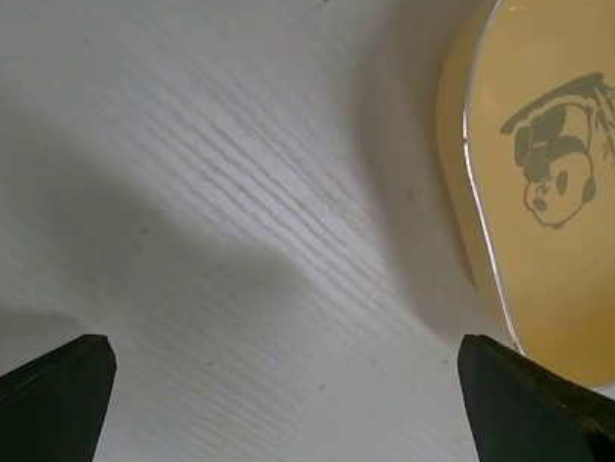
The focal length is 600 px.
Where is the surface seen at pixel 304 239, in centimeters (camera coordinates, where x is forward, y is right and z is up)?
(17.8, -0.1, -0.3)

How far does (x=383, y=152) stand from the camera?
0.605ft

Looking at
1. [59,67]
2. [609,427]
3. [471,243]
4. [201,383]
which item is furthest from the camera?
[471,243]

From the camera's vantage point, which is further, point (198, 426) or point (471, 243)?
point (471, 243)

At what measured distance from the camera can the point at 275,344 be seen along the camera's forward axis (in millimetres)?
179

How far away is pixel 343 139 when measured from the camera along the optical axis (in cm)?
17.8

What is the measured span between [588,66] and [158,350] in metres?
0.167

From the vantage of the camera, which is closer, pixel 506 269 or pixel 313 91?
pixel 313 91

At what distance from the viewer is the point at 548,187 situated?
0.671ft

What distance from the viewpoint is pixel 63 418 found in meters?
0.118

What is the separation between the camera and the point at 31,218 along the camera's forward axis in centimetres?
14.6

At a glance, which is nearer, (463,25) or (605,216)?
(463,25)

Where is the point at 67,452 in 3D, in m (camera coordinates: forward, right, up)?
(0.120, -0.050, -0.046)

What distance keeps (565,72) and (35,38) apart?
15.9 cm

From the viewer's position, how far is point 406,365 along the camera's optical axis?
0.663ft

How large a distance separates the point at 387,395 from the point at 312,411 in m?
0.029

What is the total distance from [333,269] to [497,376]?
7.2 centimetres

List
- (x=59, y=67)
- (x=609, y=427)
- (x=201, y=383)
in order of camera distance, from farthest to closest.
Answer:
(x=201, y=383) > (x=59, y=67) > (x=609, y=427)

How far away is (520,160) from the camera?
0.198m

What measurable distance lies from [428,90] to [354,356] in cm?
8.7

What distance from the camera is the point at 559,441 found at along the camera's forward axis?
9.2 centimetres

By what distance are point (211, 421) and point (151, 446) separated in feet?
0.062

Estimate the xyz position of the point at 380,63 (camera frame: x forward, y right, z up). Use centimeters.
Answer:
(17.9, 2.1, 4.9)
